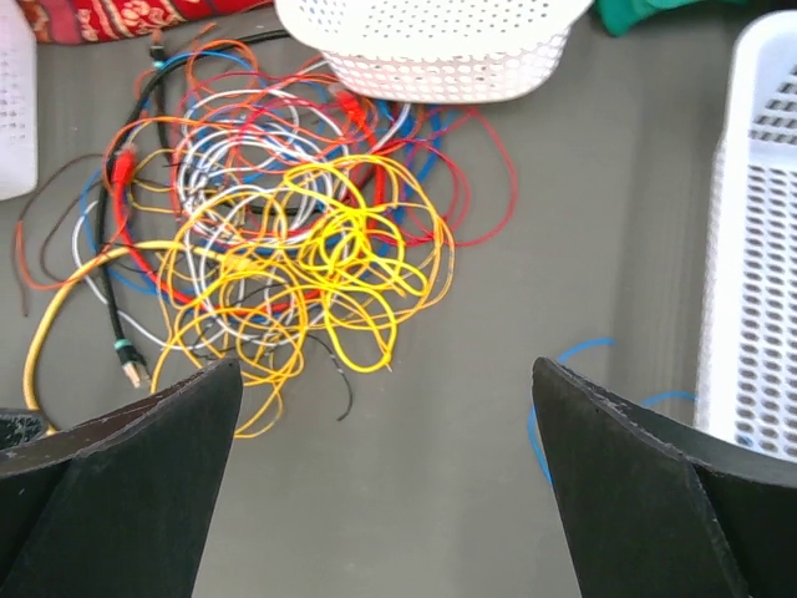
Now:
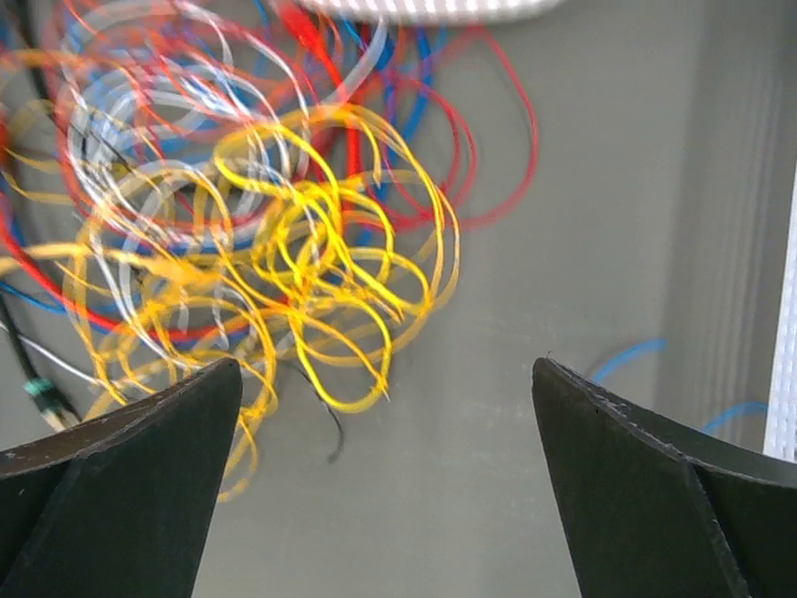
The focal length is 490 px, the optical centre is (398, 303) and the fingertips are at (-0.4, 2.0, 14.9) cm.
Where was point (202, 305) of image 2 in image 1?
[257, 291]
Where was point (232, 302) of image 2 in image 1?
[280, 288]
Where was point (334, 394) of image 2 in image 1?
[351, 358]
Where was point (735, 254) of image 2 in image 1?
[667, 276]
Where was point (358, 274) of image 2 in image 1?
[375, 273]
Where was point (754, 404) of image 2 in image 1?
[685, 392]
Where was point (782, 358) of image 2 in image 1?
[705, 354]
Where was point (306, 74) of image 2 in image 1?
[352, 136]
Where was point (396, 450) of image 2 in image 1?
[395, 412]
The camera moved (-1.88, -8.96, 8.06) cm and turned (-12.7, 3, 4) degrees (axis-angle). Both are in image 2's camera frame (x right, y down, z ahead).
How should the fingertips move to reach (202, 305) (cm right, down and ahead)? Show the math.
Match in image 1: (257, 291)
Lens distortion: small
Corrected for the turn = (257, 291) rotated by (12.7, -3, -4) degrees = (220, 190)
Parallax in y = 190 - 305 = -115 px
Pixels from centre = 190 - 303 = -113 px
Depth = (focal length × move down - pixels from centre × move ahead) / parallax = (490 × (-8.96) - (-113) × 8.06) / (-115) = (-4390.4 - (-910.78)) / (-115) = -3479.62 / (-115) = 30.3 cm
Right of the camera = (x - centre x) × depth / focal length = (202 - 398) × 30.3 / 490 = -12.1 cm
Down from the camera = (y - centre y) × depth / focal length = (305 - 303) × 30.3 / 490 = 0.1 cm
Offset = (right, down, depth) - fingertips = (-12.1, 0.1, 30.3) - (-0.4, 2.0, 14.9) = (-11.7, -1.9, 15.4) cm
Is that point where the fingertips would close? no
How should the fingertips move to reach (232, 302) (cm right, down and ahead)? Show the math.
Match in image 1: (280, 288)
Lens distortion: small
Corrected for the turn = (280, 288) rotated by (12.7, -3, -4) degrees = (244, 185)
Parallax in y = 185 - 302 = -117 px
Pixels from centre = 185 - 303 = -118 px
Depth = (focal length × move down - pixels from centre × move ahead) / parallax = (490 × (-8.96) - (-118) × 8.06) / (-117) = (-4390.4 - (-951.08)) / (-117) = -3439.32 / (-117) = 29.4 cm
Right of the camera = (x - centre x) × depth / focal length = (232 - 398) × 29.4 / 490 = -10.0 cm
Down from the camera = (y - centre y) × depth / focal length = (302 - 303) × 29.4 / 490 = -0.1 cm
Offset = (right, down, depth) - fingertips = (-10.0, -0.1, 29.4) - (-0.4, 2.0, 14.9) = (-9.6, -2.1, 14.5) cm
Is that point where the fingertips would close? no
